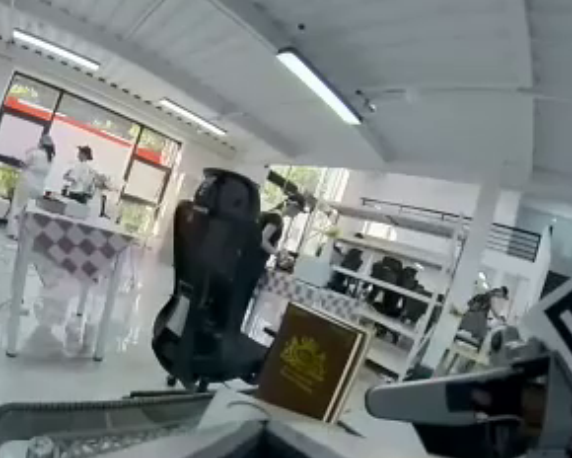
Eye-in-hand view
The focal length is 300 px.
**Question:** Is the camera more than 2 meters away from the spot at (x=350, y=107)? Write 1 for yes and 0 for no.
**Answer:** 1

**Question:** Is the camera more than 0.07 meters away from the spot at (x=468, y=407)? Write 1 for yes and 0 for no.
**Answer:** 1

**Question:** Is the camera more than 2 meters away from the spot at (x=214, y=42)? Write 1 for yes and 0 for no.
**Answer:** 1

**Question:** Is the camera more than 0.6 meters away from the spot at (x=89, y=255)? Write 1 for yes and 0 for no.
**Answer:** 1

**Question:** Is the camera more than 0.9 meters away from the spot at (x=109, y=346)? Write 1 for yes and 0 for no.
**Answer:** 1

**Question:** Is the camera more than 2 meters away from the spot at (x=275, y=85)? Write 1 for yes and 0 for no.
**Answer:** 1

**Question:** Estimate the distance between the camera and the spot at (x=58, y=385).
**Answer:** roughly 1.10 meters

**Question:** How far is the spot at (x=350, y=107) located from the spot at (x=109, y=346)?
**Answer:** roughly 2.99 meters

